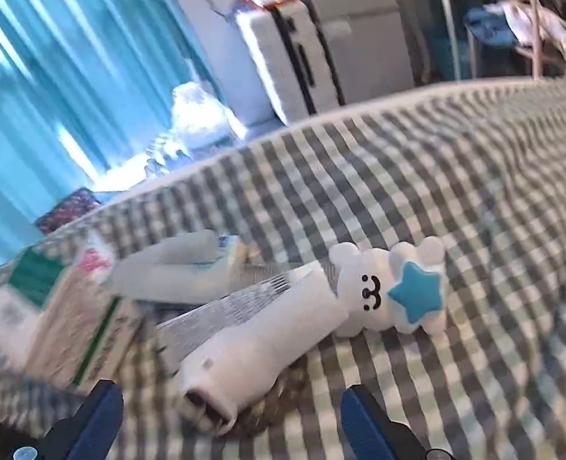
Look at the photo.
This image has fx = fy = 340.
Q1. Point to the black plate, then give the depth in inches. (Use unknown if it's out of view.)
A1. unknown

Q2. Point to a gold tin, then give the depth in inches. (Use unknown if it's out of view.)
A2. unknown

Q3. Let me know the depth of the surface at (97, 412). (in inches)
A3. 2.9 in

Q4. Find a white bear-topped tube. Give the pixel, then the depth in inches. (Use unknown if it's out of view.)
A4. (289, 327), 6.6 in

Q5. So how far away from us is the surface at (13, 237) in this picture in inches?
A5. 41.0 in

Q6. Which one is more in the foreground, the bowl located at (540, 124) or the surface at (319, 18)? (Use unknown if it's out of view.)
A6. unknown

